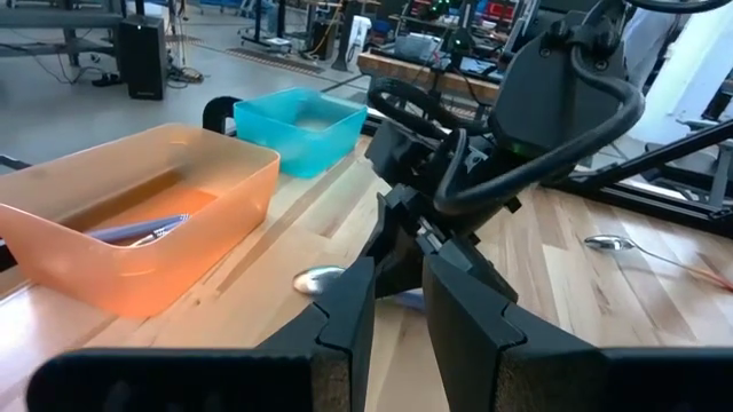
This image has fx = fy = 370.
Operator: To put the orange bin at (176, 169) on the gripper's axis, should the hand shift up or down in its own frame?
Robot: Down.
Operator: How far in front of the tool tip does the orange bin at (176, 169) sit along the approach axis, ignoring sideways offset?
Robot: Around 28.3 cm.
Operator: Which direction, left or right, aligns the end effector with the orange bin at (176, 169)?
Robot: Left.
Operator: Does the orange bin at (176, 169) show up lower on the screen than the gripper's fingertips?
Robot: No.
